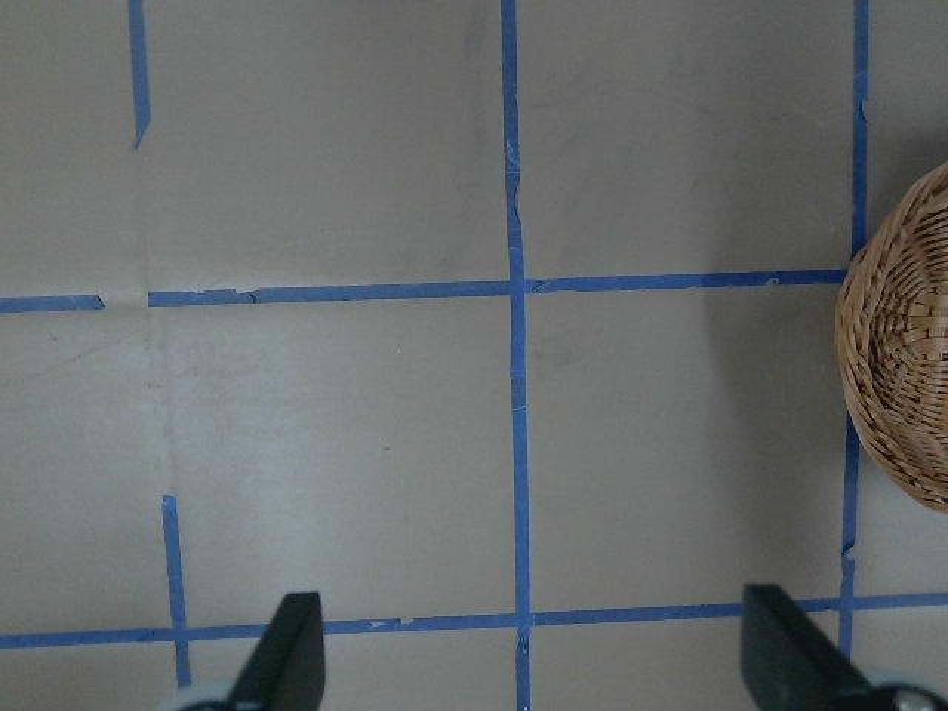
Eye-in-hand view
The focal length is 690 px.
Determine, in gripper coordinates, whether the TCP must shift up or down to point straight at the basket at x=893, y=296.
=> up
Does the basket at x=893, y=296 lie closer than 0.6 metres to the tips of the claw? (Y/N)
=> Y
